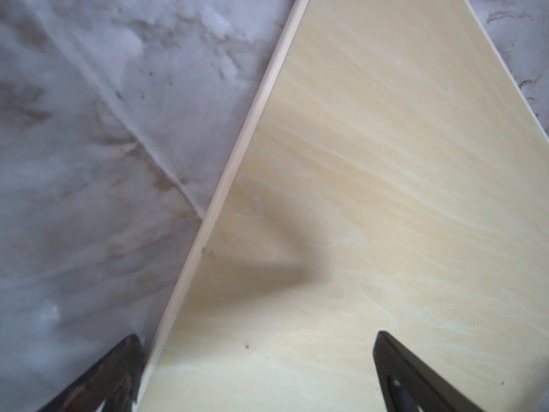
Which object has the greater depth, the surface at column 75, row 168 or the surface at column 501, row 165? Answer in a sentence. That's the surface at column 501, row 165.
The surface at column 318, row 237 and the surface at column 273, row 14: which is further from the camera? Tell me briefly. The surface at column 318, row 237.
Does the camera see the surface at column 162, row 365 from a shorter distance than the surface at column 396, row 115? yes
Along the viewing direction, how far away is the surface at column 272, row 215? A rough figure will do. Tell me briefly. 107 mm.
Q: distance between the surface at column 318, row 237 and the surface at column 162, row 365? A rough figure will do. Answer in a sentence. They're about 89 mm apart.
